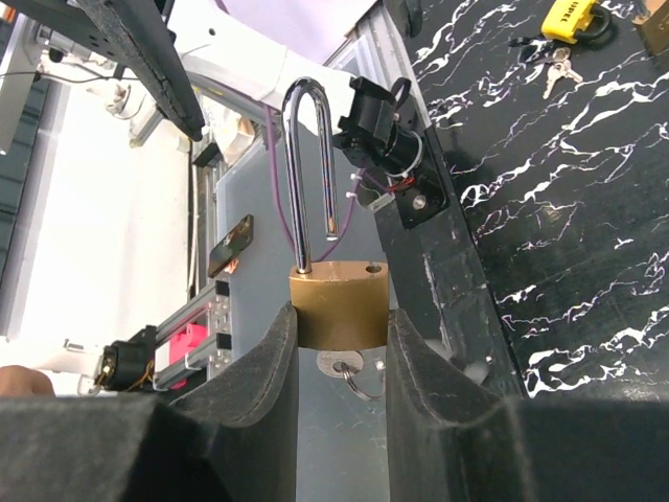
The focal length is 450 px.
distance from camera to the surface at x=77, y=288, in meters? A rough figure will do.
Approx. 2.16 meters
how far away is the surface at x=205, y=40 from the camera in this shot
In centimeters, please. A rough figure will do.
Approx. 42 centimeters
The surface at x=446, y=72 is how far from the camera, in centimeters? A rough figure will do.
Approx. 61 centimeters
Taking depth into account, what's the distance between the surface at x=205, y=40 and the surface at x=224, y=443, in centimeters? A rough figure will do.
Approx. 45 centimeters
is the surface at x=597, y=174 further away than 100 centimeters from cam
No
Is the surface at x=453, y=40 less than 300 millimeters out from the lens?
No
